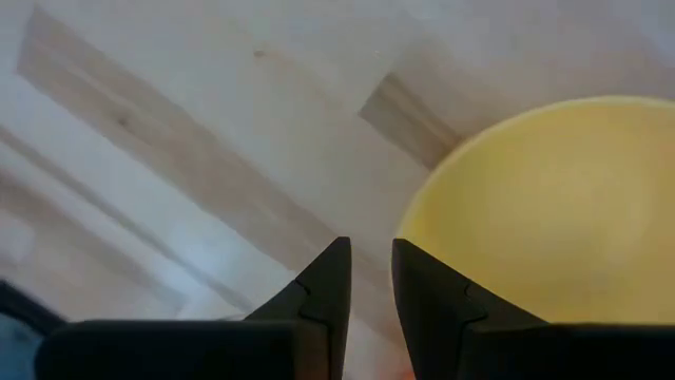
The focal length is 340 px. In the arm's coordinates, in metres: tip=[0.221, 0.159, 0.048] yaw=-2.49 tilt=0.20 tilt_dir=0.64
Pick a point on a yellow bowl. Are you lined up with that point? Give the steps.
Yellow bowl: at (542, 209)
Spot straight below the gripper: (386, 191)
Error right in the image ≈ 0.066 m
Error up in the image ≈ 0.000 m
Image right, in the arm's axes = (cos(yaw), sin(yaw)) = (cos(-2.49), sin(-2.49)) = (-0.795, -0.606)
Image up, in the arm's axes = (-sin(yaw), cos(yaw)) = (0.606, -0.795)
Move = error right · image right + error up · image up = 0.066 · (-0.795, -0.606) + 0.000 · (0.606, -0.795) = (-0.052, -0.040) m
Target = tip + move = (0.221, 0.159) + (-0.052, -0.040) = (0.169, 0.119) m
Length of the move = √((-0.052)² + (-0.040)²) = 0.066 m
Lined up (within 0.02 m)? 0.066 ≥ 0.02, so no
